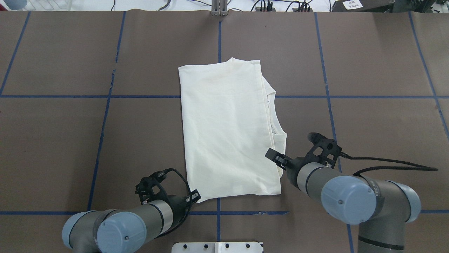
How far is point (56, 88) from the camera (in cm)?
90.0
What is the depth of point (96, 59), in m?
0.94
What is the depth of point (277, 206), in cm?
76.4
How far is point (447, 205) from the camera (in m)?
0.77
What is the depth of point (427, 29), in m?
1.02
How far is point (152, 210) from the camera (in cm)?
51.5
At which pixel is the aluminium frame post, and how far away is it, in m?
(219, 7), 0.991 m
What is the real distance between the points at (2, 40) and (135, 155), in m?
0.75
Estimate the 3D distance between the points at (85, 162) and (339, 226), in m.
0.83
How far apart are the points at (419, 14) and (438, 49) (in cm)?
17.9
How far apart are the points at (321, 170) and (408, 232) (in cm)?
49.9
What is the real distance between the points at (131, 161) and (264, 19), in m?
0.77
